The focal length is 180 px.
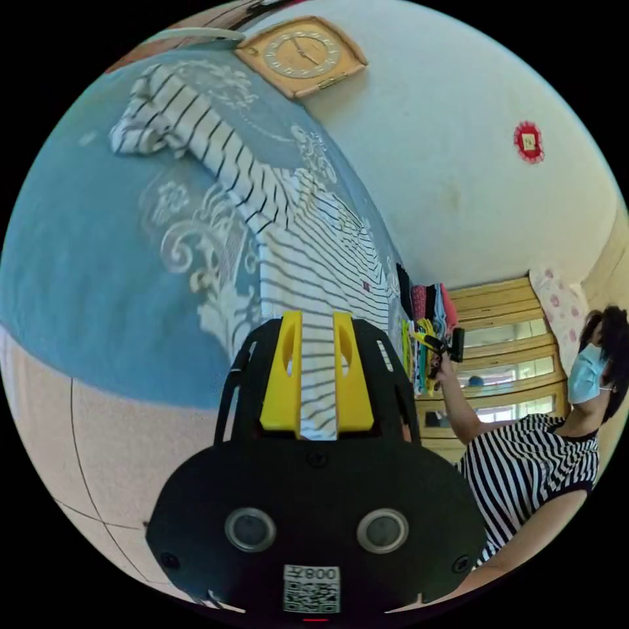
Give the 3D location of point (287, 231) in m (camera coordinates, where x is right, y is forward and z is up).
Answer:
(-0.051, 0.290, 0.151)

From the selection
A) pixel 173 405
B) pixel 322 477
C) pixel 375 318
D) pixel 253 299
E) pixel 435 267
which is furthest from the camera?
pixel 435 267

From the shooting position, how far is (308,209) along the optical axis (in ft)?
1.19

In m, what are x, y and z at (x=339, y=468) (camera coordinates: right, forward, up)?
(0.007, 0.044, -0.044)

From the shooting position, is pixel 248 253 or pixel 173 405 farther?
pixel 248 253

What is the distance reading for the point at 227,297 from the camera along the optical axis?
199 mm

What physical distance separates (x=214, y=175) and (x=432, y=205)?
1.26 m

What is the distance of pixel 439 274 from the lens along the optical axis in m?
1.59

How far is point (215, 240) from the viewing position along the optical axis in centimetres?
19.1

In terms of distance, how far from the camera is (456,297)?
1.73m

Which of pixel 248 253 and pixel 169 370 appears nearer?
pixel 169 370

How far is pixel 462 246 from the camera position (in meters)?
1.18

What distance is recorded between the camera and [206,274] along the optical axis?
0.18 m

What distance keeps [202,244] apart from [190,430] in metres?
0.20

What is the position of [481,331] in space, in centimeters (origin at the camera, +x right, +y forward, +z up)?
(173.0, 148.4, -12.1)

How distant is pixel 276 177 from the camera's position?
0.27 metres

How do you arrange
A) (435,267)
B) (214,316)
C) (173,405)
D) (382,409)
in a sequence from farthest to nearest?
(435,267) > (214,316) > (173,405) > (382,409)

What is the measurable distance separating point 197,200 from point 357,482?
286 mm

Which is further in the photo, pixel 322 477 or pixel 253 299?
pixel 253 299

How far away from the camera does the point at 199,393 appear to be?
0.506 feet

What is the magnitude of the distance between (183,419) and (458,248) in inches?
72.65

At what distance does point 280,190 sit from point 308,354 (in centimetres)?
28.7

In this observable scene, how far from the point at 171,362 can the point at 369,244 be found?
29.28 inches
